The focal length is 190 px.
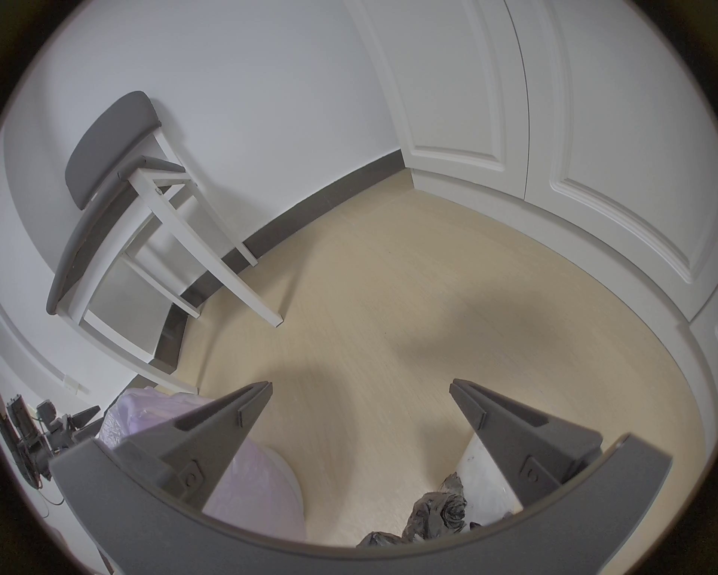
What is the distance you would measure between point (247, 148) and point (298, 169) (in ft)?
0.632

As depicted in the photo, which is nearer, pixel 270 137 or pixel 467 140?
pixel 467 140

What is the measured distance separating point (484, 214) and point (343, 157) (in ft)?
1.782

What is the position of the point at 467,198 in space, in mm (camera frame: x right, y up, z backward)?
(291, 237, -449)

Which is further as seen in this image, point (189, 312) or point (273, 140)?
point (189, 312)

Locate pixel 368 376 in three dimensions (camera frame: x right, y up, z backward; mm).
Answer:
(17, -144, -299)

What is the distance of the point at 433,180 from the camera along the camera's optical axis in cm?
51.8

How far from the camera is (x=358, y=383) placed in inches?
11.71

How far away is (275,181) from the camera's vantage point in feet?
1.977

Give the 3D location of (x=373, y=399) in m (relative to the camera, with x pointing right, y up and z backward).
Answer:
(0.023, -0.171, -0.273)

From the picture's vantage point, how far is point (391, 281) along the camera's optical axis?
1.338 ft

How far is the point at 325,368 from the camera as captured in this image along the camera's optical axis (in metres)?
0.334

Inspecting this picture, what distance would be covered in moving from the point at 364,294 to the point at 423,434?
28.0cm

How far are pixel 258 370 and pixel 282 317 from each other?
0.459 ft

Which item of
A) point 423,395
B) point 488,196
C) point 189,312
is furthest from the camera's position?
point 189,312

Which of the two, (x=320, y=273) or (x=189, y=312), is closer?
(x=320, y=273)

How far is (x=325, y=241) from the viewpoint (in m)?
0.610

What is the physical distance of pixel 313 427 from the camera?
27.1cm

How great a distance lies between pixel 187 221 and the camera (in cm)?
52.3

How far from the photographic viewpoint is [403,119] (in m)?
0.423

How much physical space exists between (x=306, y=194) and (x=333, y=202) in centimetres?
11.6

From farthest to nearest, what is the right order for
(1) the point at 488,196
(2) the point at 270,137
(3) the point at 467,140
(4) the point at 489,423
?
(2) the point at 270,137, (1) the point at 488,196, (3) the point at 467,140, (4) the point at 489,423

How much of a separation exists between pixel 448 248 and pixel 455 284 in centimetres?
10.5
